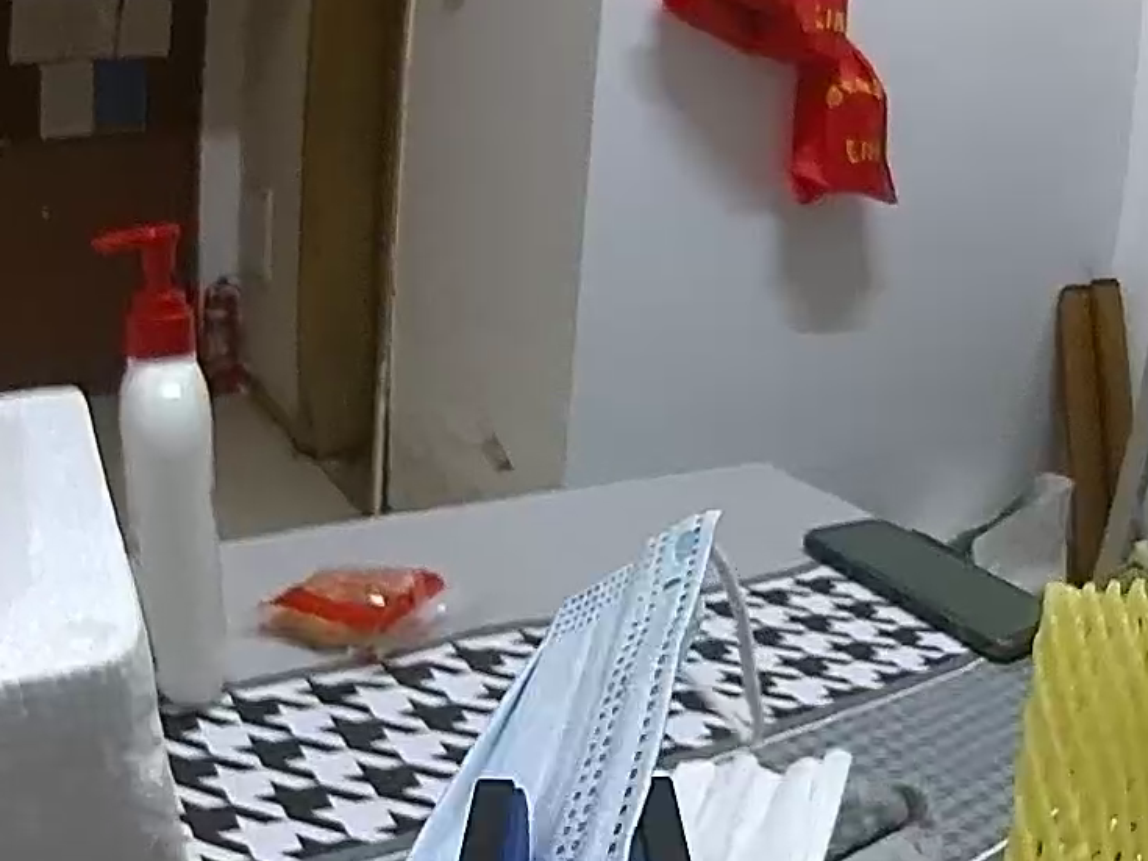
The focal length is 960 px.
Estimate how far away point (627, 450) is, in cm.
159.8
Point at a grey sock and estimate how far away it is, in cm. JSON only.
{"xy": [872, 832], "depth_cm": 32.5}
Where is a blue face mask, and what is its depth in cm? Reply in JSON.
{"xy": [592, 707], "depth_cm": 13.4}
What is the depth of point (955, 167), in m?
1.734
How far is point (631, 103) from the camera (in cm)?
135.3
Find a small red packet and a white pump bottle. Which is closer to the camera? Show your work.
Small red packet: pixel (353, 599), depth ≈ 44.8 cm
White pump bottle: pixel (175, 489), depth ≈ 35.4 cm
Comparison: 35.4 < 44.8
Closer to the camera: white pump bottle
